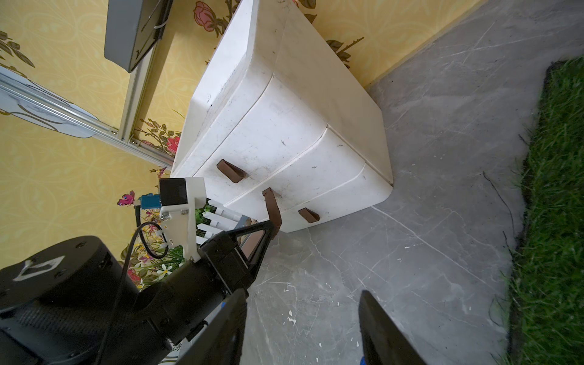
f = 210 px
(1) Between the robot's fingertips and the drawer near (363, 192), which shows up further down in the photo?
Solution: the robot's fingertips
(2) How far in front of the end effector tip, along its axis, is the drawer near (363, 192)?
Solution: 20.2 cm
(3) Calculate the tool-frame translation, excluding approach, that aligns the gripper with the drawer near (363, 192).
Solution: 9.6 cm to the right, 5.7 cm down
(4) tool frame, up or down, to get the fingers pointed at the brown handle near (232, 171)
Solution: down
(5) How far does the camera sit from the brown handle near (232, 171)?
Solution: 27.9 cm
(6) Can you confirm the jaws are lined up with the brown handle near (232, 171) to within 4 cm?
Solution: no
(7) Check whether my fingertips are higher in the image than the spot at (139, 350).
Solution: yes
